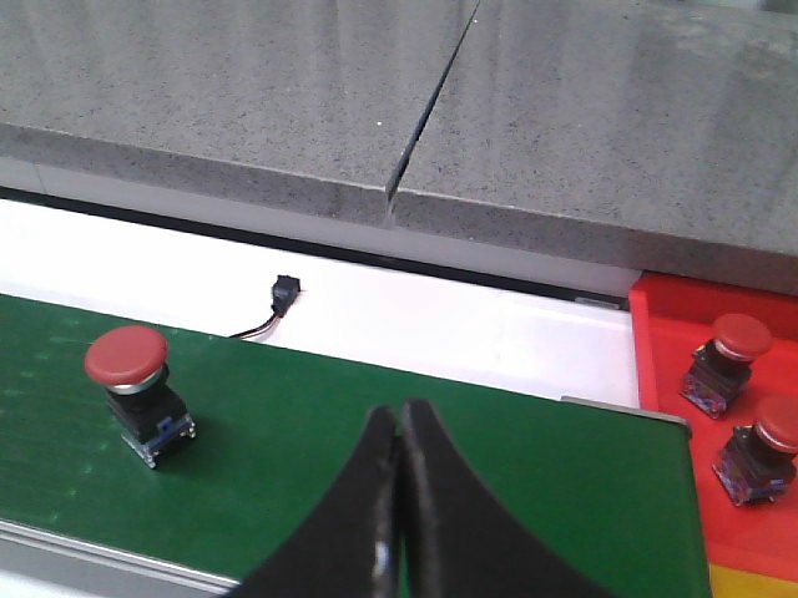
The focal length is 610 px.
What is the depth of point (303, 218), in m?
0.565
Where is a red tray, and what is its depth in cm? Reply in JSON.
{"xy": [675, 310], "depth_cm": 53.0}
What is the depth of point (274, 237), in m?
0.595
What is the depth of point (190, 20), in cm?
76.1
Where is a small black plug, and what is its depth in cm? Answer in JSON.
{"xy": [287, 289], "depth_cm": 53.2}
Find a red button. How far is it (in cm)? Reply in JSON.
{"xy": [129, 354], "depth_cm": 29.9}
